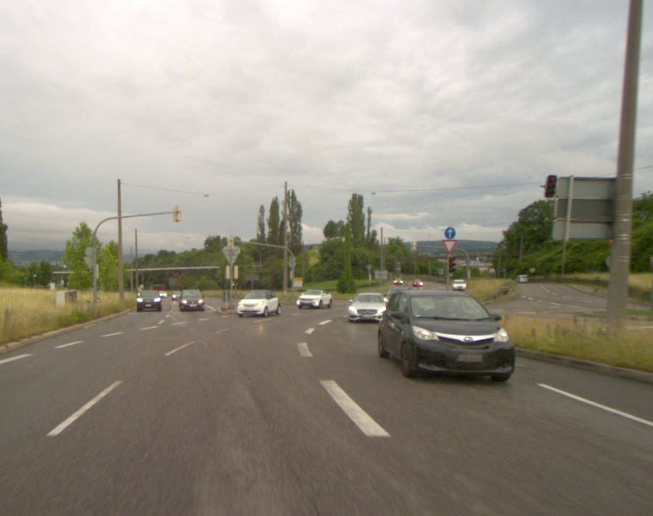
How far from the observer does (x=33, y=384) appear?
7.72 metres

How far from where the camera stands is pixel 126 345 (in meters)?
13.6

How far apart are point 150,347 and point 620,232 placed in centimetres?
1235

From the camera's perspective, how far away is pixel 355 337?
1732 cm

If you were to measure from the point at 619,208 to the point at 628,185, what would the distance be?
1.86ft

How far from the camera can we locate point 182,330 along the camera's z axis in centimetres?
1833

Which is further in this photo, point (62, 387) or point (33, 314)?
point (33, 314)

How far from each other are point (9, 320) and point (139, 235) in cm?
5804

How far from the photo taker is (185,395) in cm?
700

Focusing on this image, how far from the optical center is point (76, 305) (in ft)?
80.2

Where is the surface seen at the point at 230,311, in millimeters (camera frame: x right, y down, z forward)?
(-6307, 3400, 29710)

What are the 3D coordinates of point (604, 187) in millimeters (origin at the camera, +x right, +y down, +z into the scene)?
(6550, -1646, 13746)

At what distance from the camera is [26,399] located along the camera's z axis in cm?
654

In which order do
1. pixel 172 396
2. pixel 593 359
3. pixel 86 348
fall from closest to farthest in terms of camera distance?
pixel 172 396, pixel 593 359, pixel 86 348

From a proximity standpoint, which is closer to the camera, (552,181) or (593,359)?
(593,359)

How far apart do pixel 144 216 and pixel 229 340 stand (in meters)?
14.8

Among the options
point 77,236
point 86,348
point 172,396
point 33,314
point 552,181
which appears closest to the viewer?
point 172,396

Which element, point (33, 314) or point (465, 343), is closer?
point (465, 343)

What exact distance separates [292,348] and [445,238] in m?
13.5

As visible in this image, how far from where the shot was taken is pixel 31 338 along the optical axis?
13777 millimetres

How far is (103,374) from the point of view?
8.70 m

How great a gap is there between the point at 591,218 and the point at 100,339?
14.5m

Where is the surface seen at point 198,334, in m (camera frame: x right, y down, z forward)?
(-4.75, 2.76, 16.64)
